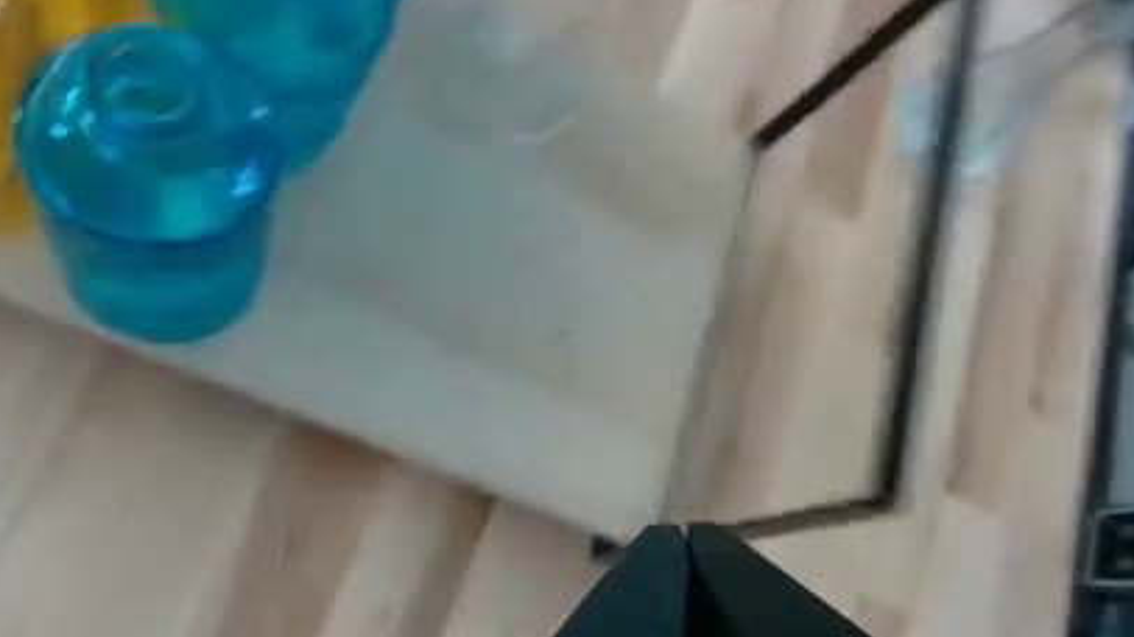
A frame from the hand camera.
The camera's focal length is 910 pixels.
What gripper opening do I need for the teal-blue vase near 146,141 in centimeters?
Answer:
6.2 cm
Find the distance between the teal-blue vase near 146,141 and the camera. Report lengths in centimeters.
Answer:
21.6 cm
